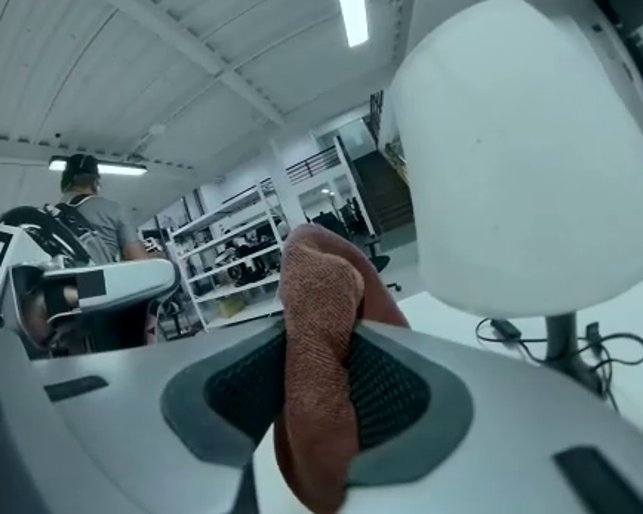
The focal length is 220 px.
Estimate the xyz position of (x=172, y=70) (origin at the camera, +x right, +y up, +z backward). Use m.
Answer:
(-1.447, 1.698, -1.399)

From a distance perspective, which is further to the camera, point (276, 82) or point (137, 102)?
point (276, 82)

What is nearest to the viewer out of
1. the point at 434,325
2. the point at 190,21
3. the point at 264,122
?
the point at 434,325

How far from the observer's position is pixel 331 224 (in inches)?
104.76

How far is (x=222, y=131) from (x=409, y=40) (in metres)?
2.92

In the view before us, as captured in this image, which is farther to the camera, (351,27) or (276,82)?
(276,82)

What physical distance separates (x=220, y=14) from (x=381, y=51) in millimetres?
2183

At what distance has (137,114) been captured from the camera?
1.72 meters

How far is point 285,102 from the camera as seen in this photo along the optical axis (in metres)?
2.75

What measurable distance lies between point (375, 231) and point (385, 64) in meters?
3.48

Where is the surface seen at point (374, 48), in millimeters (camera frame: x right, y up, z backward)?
(710, 2645, -2053)

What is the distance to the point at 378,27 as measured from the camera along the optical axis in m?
1.68

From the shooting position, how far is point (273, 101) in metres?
2.60

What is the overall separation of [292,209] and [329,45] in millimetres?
2327

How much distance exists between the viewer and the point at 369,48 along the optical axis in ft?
6.69

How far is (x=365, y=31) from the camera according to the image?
1.31 meters

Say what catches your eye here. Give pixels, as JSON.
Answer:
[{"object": "black cord", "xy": [584, 347]}, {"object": "cloth", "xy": [322, 363]}, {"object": "shade", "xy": [523, 154]}]

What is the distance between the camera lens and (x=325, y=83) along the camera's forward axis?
2.60 meters
